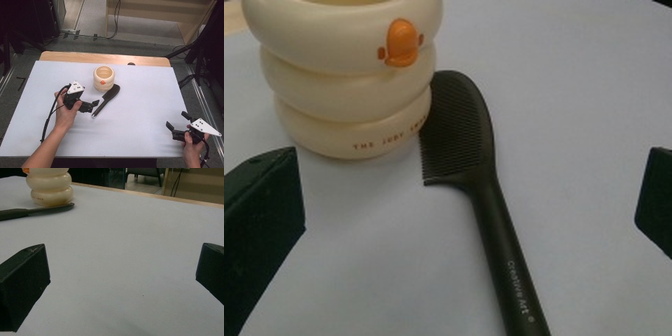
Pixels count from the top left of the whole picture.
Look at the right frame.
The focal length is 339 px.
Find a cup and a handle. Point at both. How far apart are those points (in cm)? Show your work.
Cup: at (344, 55), depth ≈ 15.3 cm
Handle: at (504, 259), depth ≈ 16.6 cm
Gap across the image ≈ 12.3 cm
Depth gap = 16.6 - 15.3 = 1.3 cm
Distance = √(gap across the image² + depth gap²) = √(12.3² + 1.3²) = 12.4 cm
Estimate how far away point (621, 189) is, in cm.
21.9
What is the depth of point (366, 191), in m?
0.20
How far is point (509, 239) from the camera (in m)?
0.17
